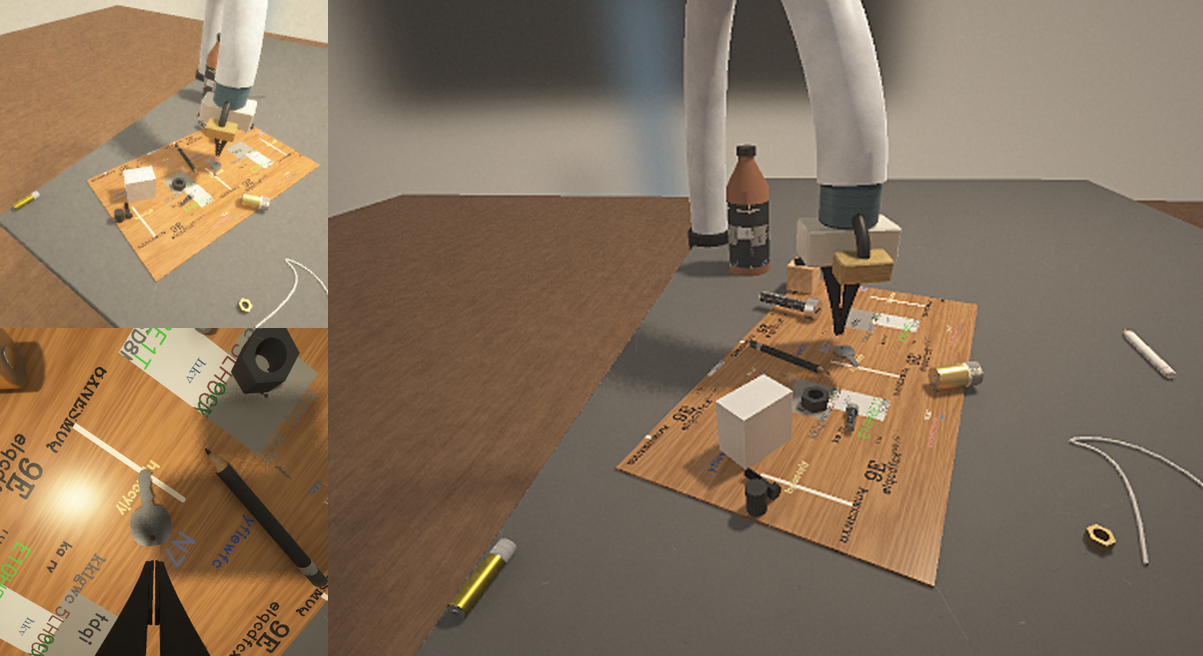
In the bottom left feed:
Horizontally, the pen at (267, 520) is offset from the gripper to the right.
Along the tool axis, the nut at (275, 354) sits beyond the tool tip by 1.3 cm.
For pointing at the key at (150, 516), the required shift in the wrist image is up.
In the photo, the nut at (275, 354) is found to the right of the gripper.
